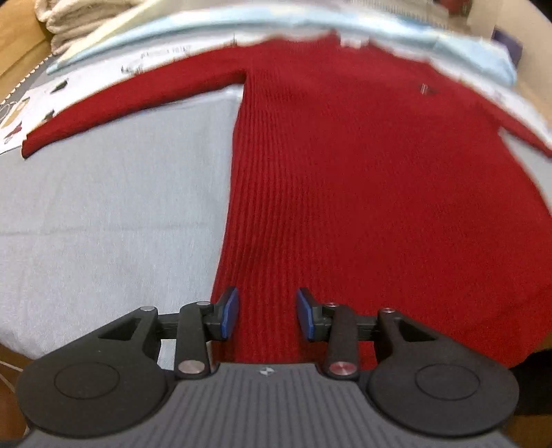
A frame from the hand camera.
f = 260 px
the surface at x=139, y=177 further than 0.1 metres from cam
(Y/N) Y
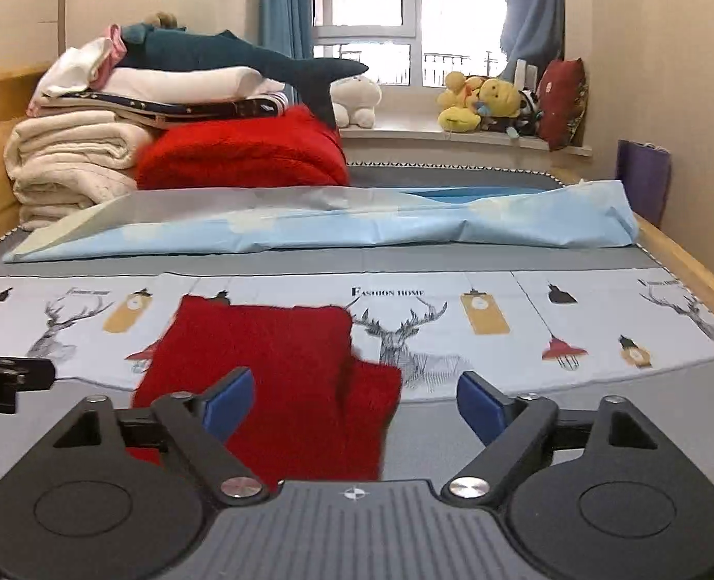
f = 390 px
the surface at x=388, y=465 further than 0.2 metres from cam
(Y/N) Y
